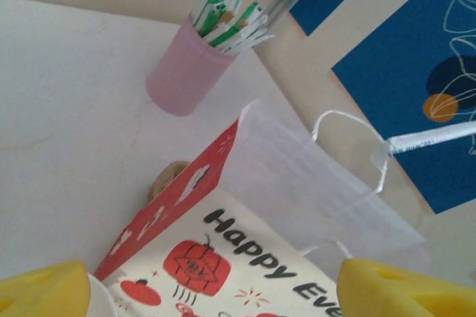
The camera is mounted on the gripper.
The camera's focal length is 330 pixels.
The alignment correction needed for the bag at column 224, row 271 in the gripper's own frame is 9 mm to the right and 96 mm down.
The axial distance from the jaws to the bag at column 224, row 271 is 97 mm.
